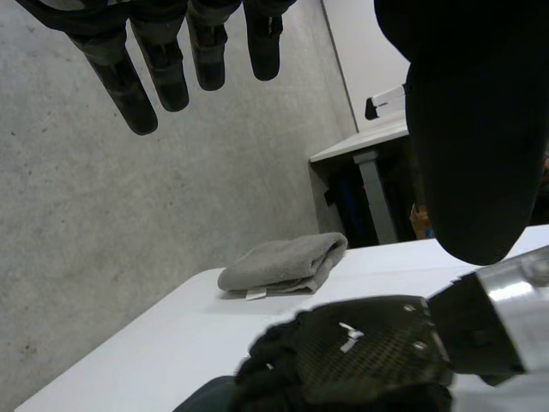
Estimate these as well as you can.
<question>What's the depth of the spot at column 138, row 142 in this frame (inches)? Digits only.</question>
<answer>34.1</answer>
<question>What's the distance to the spot at column 123, row 285 from the camera position (inches)? Digits only.</question>
<answer>29.9</answer>
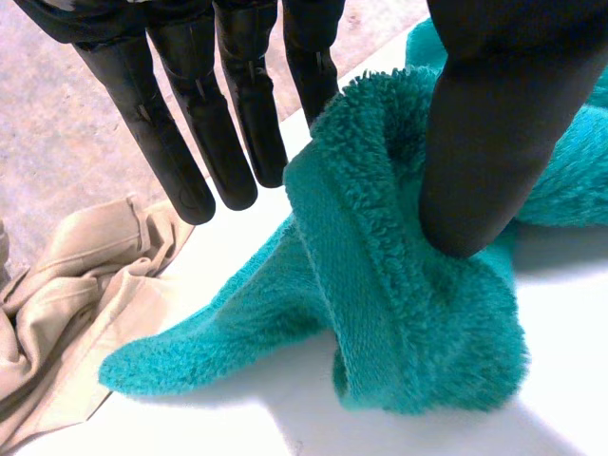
<question>What's the depth of the spot at column 84, row 437 in this frame (inches)? Digits only.</question>
<answer>9.0</answer>
<question>What's the distance to the spot at column 188, row 278 from the camera position (inches)? Digits only.</question>
<answer>13.1</answer>
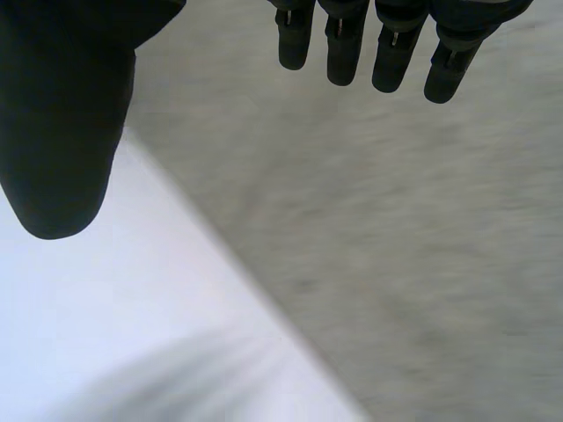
<question>What's the depth of the spot at column 92, row 350 in this frame (inches)? Digits only.</question>
<answer>12.0</answer>
<question>What's the distance to the spot at column 357, row 283 from the camera position (inches)? Digits only.</question>
<answer>21.4</answer>
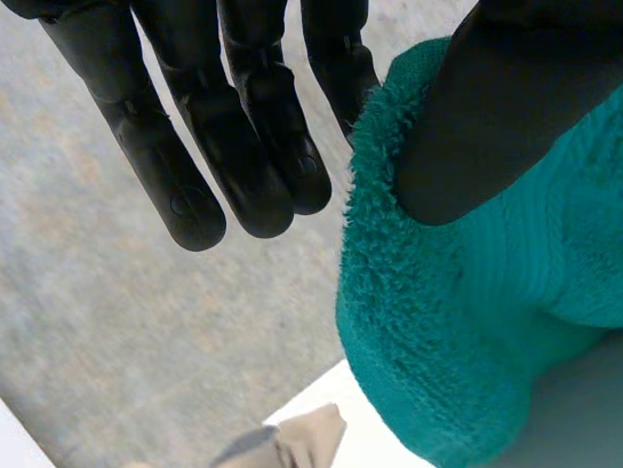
<question>What's the depth of the spot at column 9, row 212 in this frame (inches)? Digits only.</question>
<answer>24.2</answer>
<question>What's the distance to the spot at column 165, row 447 from the camera position (inches)? Digits only.</question>
<answer>25.2</answer>
